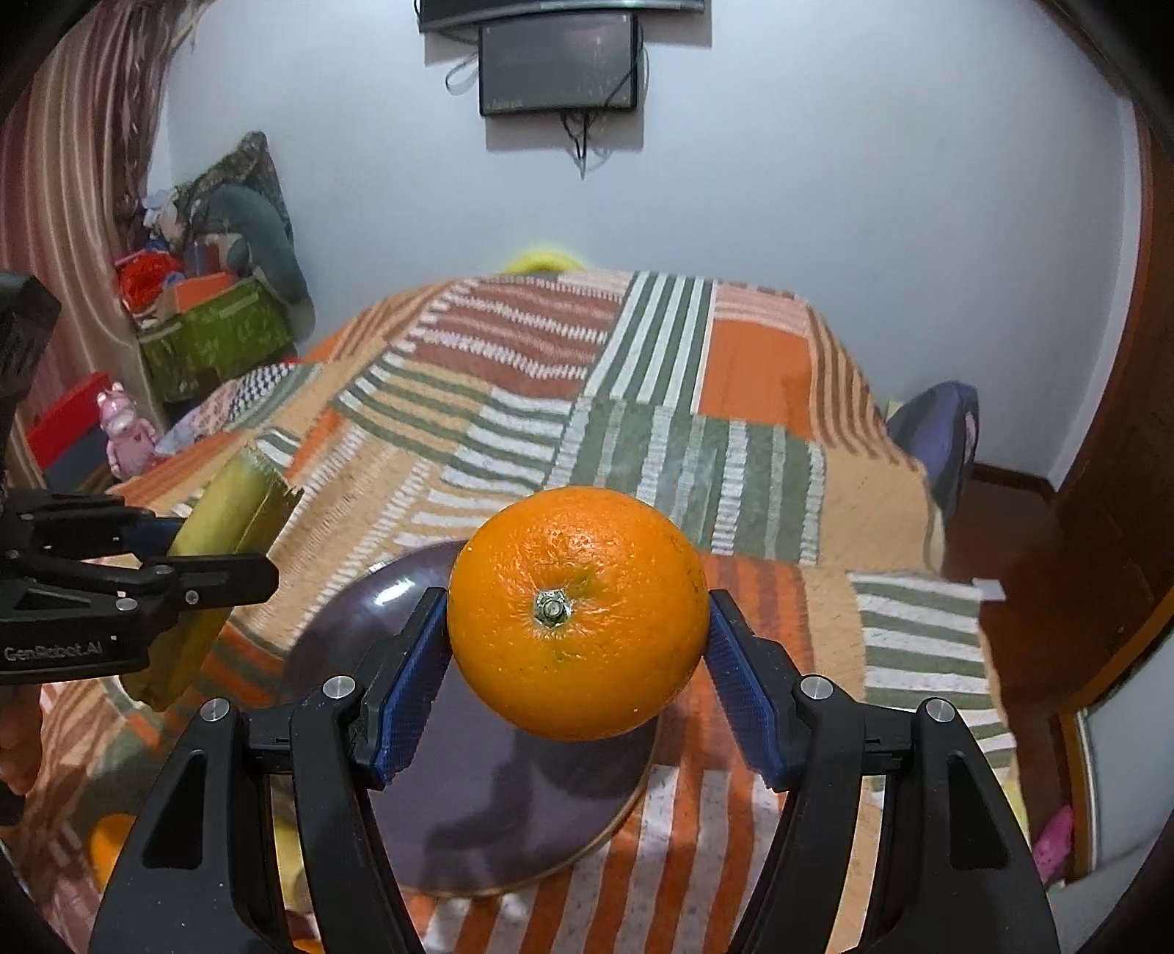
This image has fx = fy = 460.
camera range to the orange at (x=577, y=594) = 0.092 meters.
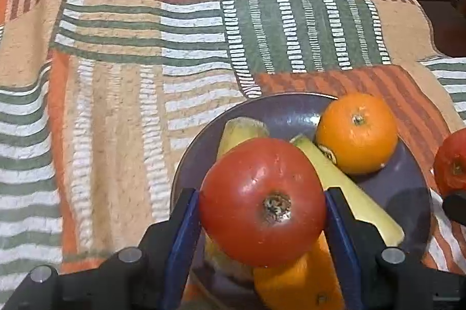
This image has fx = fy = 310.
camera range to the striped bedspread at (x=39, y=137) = 0.230 meters.
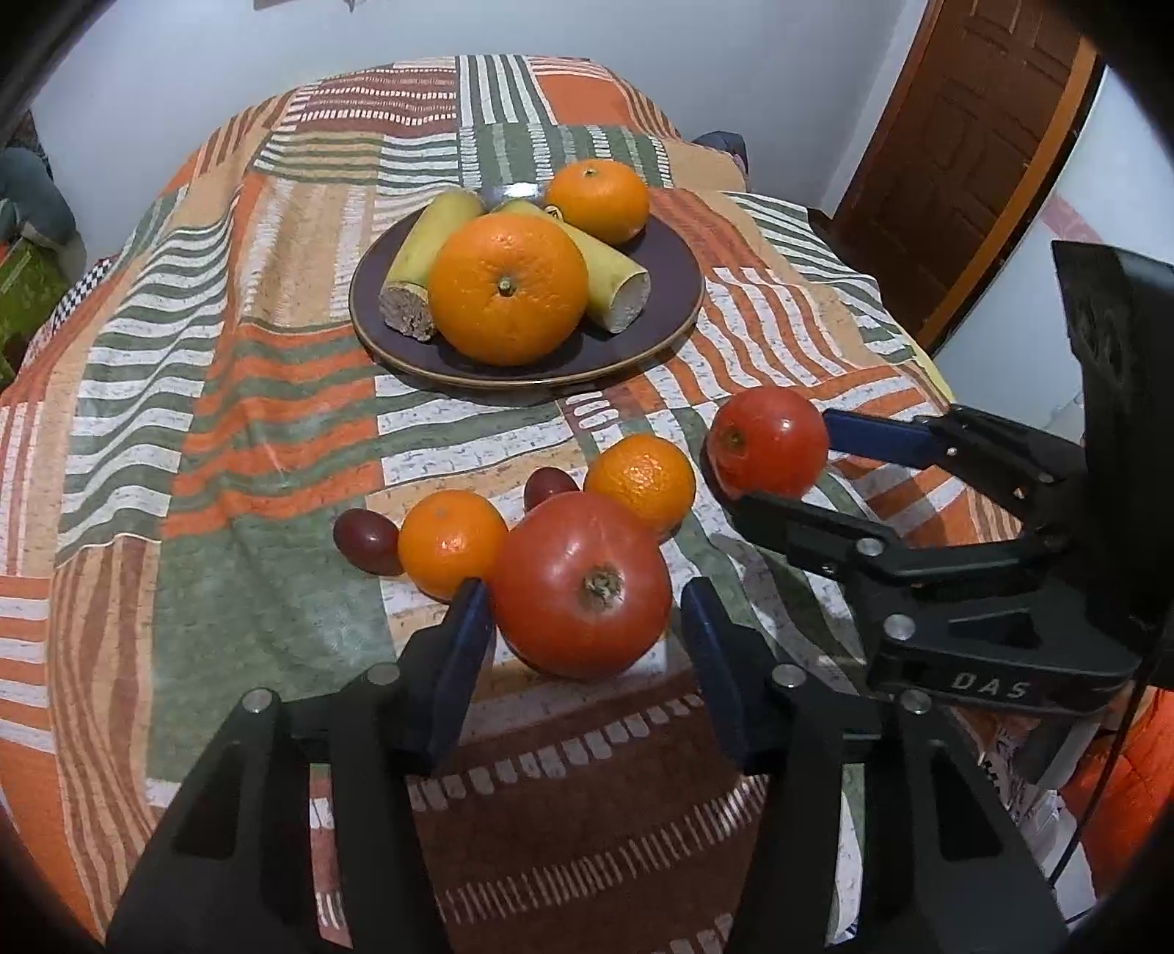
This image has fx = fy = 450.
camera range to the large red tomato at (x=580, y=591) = 0.100 meters.
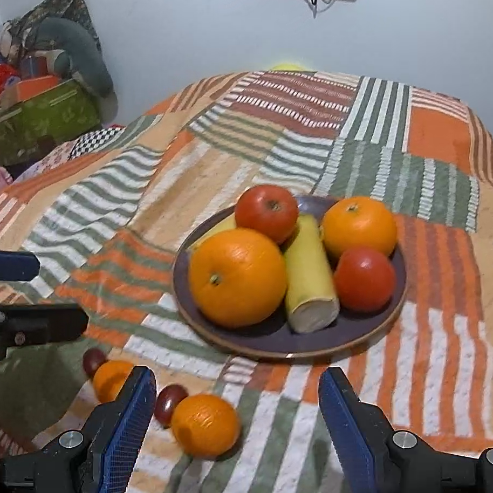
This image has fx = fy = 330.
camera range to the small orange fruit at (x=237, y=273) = 0.203 meters.
